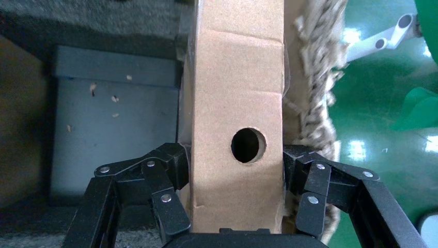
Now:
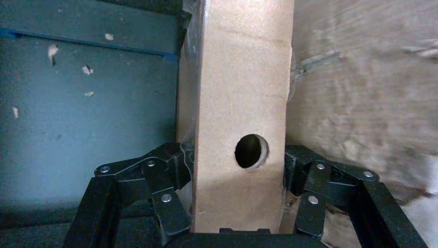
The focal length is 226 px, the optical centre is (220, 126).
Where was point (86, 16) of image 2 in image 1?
[114, 64]
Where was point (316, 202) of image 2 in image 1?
on the gripper
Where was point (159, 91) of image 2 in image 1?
[163, 113]
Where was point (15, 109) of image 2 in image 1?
[68, 126]
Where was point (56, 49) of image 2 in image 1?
[95, 86]
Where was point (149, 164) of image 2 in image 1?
on the gripper
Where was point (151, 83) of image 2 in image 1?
[158, 107]
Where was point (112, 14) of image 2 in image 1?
[132, 61]
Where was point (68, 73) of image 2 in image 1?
[102, 101]
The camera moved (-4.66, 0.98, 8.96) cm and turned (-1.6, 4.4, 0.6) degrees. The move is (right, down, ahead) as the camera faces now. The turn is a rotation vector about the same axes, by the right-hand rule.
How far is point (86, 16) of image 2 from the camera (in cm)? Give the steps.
In image 1: (114, 64)
Lens distortion: small
With the camera's turn undone = (114, 64) rotated by (1.6, -4.4, -0.6) degrees = (90, 56)
Shift in y = 56 - 16 = 40 px
Pixels from centre = 56 - 126 = -70 px
Depth = (focal length · move down - pixels from centre · move ahead) / shift = (226 · 0.98 - (-70) · 8.96) / 40 = (221.48 - (-627.2)) / 40 = 848.68 / 40 = 21.2 cm
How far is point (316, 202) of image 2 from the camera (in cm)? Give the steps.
In image 1: it moves with the camera, so can't triangulate
Depth ≈ 8.7 cm
